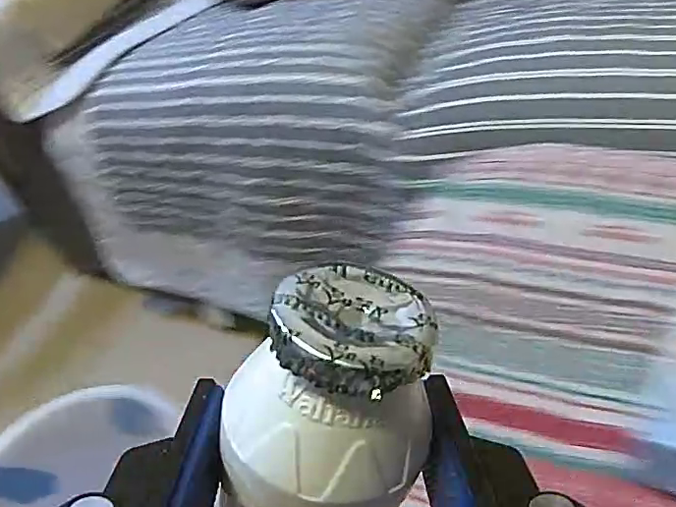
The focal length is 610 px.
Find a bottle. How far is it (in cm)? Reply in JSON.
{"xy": [320, 464], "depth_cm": 9.0}
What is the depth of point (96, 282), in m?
1.049
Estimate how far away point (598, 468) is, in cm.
22.4
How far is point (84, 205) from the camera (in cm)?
82.3
